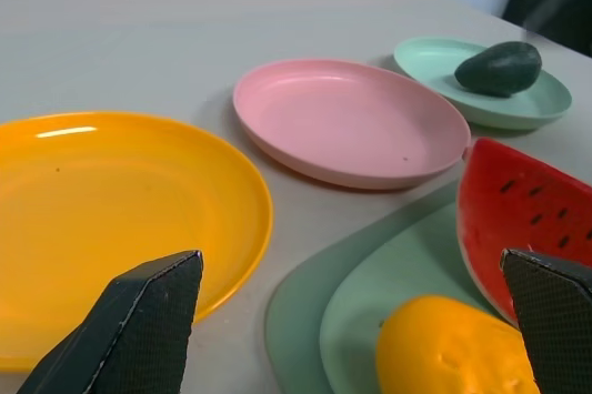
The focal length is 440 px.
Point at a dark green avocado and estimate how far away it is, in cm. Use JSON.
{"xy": [499, 68], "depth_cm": 42.4}
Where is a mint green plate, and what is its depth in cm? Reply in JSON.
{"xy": [535, 102], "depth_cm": 45.0}
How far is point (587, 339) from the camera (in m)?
0.070
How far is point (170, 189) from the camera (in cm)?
26.9
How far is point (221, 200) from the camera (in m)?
0.264
